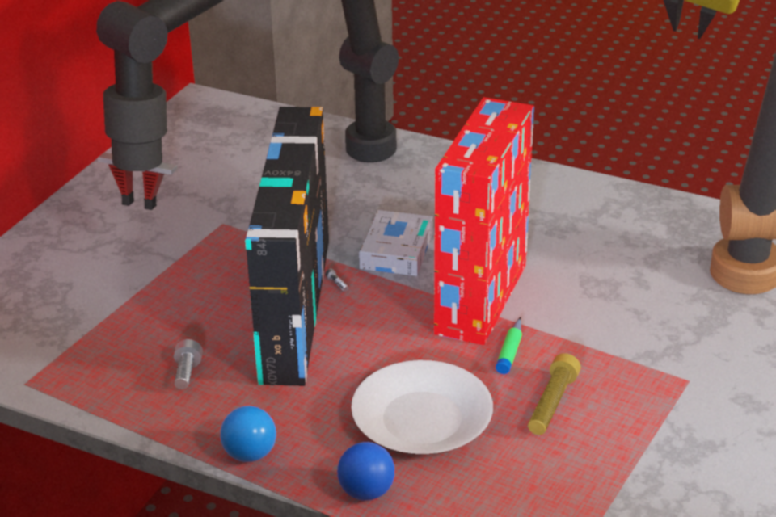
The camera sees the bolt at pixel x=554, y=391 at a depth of 1.47 m.
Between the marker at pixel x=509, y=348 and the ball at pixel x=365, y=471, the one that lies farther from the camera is the marker.
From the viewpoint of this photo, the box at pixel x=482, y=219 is 1.48 m away.
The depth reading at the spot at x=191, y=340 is 1.54 m.
